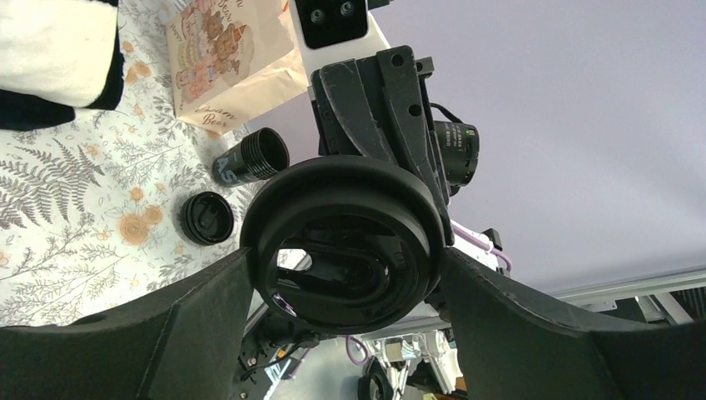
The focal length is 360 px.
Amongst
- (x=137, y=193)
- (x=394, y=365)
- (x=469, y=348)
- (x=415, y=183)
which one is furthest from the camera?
(x=394, y=365)

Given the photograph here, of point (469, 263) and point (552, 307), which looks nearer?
point (552, 307)

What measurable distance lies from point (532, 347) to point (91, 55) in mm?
515

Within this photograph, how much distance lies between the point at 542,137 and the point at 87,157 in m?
0.793

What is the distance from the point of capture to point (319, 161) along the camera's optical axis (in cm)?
13.5

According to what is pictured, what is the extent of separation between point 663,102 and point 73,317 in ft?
3.229

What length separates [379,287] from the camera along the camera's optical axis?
0.485 feet

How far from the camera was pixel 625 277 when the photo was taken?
2.567 feet

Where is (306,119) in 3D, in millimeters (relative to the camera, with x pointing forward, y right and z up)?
(857, -115, 201)

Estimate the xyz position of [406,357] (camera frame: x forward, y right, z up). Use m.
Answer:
(1.071, 0.156, -0.459)

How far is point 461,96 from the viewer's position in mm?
742

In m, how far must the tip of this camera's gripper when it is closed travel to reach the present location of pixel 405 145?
0.064

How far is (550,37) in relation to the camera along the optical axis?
0.664m

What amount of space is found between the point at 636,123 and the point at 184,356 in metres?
0.849

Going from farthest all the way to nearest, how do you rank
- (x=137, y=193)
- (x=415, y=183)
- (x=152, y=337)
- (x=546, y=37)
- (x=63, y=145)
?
(x=546, y=37) > (x=137, y=193) > (x=63, y=145) > (x=415, y=183) > (x=152, y=337)

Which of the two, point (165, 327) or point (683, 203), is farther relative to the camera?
point (683, 203)

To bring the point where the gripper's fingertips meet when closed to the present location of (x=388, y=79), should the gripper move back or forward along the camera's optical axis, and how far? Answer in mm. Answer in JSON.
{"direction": "forward", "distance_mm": 51}

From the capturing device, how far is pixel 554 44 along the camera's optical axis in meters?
0.666

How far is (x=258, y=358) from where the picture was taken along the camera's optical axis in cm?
63.7

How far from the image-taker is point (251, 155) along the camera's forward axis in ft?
2.064

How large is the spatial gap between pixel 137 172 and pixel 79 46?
207 mm

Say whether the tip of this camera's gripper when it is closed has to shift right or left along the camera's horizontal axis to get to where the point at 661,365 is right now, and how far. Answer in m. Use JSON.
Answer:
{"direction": "right", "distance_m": 0.042}

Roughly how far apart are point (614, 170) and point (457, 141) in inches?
23.70

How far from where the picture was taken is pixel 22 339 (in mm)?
43

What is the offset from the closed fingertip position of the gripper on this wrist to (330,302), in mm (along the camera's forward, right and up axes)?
(4, -8, -23)

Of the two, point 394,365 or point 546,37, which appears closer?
point 546,37

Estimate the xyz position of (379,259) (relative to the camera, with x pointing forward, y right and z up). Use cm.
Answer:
(14.5, 1.0, -2.2)
